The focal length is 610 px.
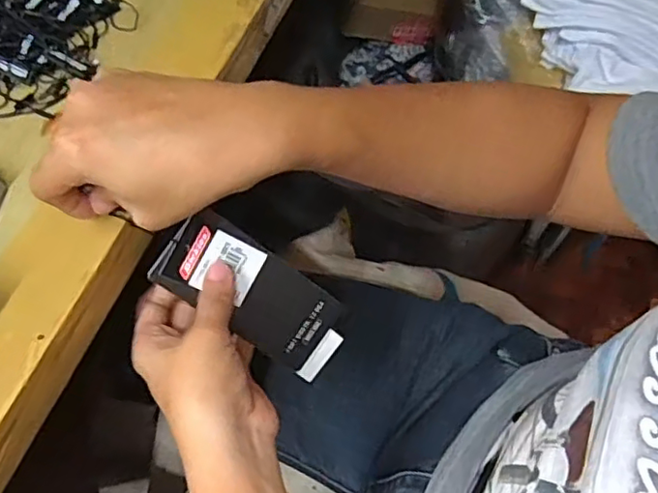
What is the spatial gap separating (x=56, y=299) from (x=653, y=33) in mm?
687

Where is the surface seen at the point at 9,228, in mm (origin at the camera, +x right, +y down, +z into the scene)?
(-165, -9, 312)

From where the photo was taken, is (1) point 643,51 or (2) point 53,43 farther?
(1) point 643,51

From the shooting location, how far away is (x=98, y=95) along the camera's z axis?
247 millimetres

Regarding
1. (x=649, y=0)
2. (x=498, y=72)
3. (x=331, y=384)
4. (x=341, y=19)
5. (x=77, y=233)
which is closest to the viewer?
(x=77, y=233)

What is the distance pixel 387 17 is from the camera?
3.059ft

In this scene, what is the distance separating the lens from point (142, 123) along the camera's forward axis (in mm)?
243

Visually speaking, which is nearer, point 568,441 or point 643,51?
point 568,441

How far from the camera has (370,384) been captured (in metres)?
0.46

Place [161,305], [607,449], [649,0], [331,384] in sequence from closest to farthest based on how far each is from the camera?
[607,449], [161,305], [331,384], [649,0]

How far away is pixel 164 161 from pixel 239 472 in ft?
0.46

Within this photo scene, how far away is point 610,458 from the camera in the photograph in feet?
0.75

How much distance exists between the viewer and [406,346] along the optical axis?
469 mm

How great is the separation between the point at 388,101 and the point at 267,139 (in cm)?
6.8

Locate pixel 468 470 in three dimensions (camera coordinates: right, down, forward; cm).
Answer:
(8.1, 13.0, 35.2)

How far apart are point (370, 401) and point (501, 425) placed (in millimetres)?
108

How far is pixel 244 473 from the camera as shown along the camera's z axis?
0.888 feet

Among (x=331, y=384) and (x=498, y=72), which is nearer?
(x=331, y=384)

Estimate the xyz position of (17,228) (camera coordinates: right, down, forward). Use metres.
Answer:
(-0.160, -0.009, 0.312)

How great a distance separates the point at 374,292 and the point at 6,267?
29.9 centimetres

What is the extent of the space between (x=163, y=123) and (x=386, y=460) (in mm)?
278

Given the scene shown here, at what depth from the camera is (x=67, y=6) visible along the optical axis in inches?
15.27

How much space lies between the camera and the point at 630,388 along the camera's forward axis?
9.18 inches
